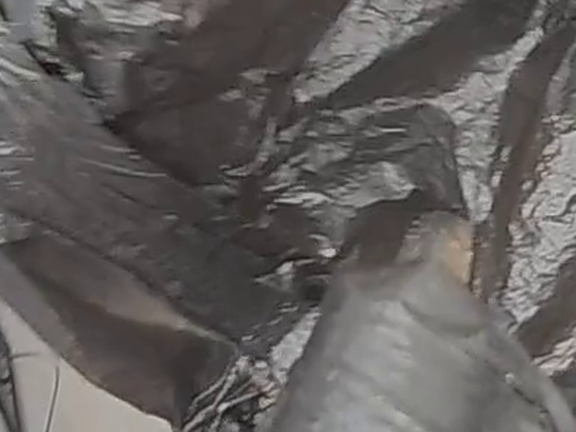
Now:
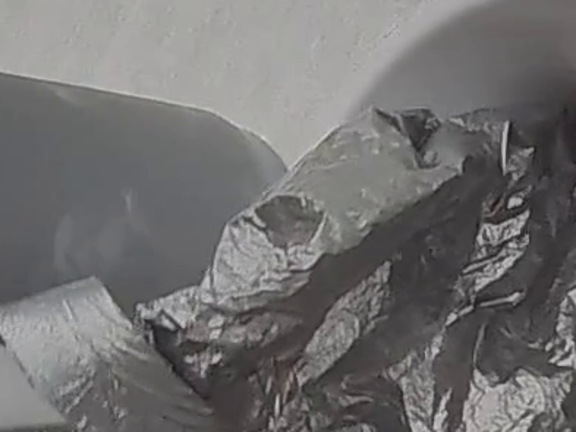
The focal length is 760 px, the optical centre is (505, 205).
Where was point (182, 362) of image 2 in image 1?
moved
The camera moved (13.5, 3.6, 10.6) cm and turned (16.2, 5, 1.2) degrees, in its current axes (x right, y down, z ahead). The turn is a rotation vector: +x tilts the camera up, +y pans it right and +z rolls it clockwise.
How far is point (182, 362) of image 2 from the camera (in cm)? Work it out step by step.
In image 1: it moved, so can't triangulate
Estimated depth ≈ 17.3 cm
